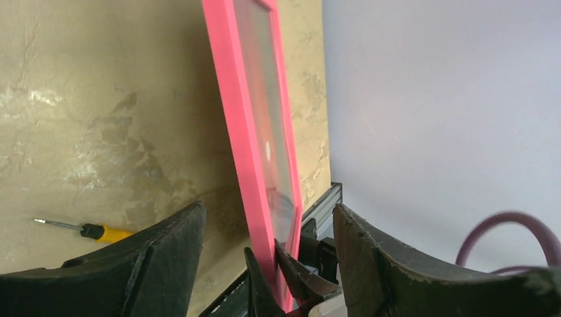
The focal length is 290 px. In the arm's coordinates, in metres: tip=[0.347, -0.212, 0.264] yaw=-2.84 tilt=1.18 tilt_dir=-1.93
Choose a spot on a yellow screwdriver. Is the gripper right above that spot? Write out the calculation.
Yellow screwdriver: at (100, 232)
Going straight down, the gripper lands at: (74, 181)
Offset right in the image: about 0.017 m
Offset up in the image: about -0.052 m
Image right, in the arm's axes = (cos(yaw), sin(yaw)) = (cos(-2.84), sin(-2.84)) = (-0.955, -0.297)
Image up, in the arm's axes = (-sin(yaw), cos(yaw)) = (0.297, -0.955)
Move = offset right * image right + offset up * image up = 0.017 * (-0.955, -0.297) + (-0.052) * (0.297, -0.955) = (-0.032, 0.045) m
Goal = tip + move = (0.347, -0.212) + (-0.032, 0.045) = (0.315, -0.167) m
Distance to move = sqrt((-0.032)^2 + 0.045^2) = 0.055 m
Lined up (within 0.02 m)? 0.055 >= 0.02, so no
